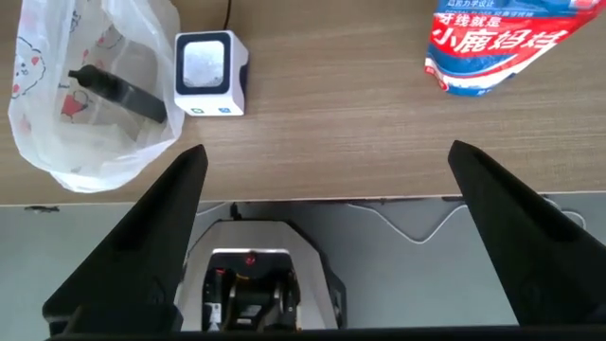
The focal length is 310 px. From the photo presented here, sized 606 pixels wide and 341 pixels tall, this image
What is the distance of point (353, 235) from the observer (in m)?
1.161

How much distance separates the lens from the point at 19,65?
0.387m

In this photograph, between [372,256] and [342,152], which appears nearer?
[342,152]

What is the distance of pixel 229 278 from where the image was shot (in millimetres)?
1014

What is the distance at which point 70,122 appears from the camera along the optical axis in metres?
0.525

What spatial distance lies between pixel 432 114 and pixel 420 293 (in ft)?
2.823

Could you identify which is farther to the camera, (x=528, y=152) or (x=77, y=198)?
(x=77, y=198)

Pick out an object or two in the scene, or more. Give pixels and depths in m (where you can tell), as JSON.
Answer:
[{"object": "pouch", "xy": [497, 43], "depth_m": 0.347}, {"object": "scanner", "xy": [209, 73], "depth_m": 0.448}, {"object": "bag", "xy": [85, 95]}]

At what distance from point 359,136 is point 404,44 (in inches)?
6.28

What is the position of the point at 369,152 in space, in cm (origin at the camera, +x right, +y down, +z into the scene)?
(9.8, -2.7, 45.8)

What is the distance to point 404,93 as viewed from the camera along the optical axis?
1.512 feet

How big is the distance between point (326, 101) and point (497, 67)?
227 millimetres

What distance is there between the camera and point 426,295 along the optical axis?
1.094 m

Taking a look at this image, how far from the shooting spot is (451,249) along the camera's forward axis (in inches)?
43.53

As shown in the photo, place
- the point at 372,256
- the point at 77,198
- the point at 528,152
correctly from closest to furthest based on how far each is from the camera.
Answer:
the point at 528,152 < the point at 77,198 < the point at 372,256

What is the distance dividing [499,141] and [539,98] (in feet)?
0.269

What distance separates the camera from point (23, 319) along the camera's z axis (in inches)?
51.84

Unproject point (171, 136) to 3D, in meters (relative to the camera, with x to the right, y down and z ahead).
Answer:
(-0.197, -0.050, 0.461)
